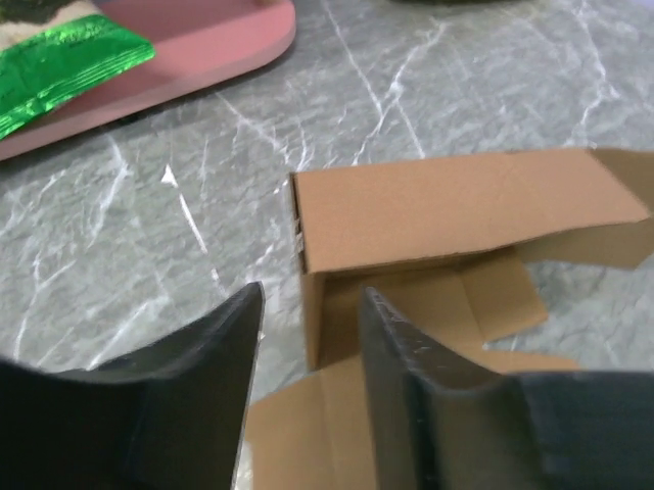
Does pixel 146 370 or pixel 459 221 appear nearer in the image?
pixel 146 370

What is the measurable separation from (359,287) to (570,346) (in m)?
0.14

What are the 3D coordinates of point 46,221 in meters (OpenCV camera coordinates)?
(-0.211, -0.020, 0.300)

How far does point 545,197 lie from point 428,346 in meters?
0.12

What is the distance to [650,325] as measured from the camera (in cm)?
25.4

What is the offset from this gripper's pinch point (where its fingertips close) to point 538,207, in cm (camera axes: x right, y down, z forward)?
(9.7, -3.5, 2.1)

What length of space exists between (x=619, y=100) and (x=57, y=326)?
1.687 ft

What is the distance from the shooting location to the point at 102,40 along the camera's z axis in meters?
0.29

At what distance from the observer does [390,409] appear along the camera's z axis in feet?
0.27

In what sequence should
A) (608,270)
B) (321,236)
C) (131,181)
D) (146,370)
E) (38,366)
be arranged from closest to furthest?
(146,370)
(321,236)
(38,366)
(608,270)
(131,181)

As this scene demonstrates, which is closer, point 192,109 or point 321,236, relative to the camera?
point 321,236

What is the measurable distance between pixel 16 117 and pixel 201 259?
0.17 meters

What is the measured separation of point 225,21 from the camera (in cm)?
40.9

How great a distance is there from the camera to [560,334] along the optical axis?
9.87 inches

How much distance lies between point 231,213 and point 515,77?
1.056ft

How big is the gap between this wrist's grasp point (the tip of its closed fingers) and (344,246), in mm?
26

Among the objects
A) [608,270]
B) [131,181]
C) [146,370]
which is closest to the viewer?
[146,370]

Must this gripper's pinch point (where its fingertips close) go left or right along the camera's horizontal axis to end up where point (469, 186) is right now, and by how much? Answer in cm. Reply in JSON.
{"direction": "right", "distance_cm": 7.2}

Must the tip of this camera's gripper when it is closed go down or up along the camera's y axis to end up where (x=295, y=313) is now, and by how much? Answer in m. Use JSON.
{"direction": "down", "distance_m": 0.025}

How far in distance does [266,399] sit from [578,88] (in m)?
0.41

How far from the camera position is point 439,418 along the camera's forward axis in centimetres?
5.0

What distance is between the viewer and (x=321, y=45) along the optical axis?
0.44 metres

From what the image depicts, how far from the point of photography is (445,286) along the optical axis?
0.27m

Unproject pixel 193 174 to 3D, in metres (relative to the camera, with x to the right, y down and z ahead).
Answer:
(-0.108, -0.060, 0.328)

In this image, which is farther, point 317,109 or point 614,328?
point 317,109

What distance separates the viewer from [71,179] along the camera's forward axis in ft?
1.06

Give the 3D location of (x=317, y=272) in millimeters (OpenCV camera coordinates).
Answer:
(-3, 9, 156)
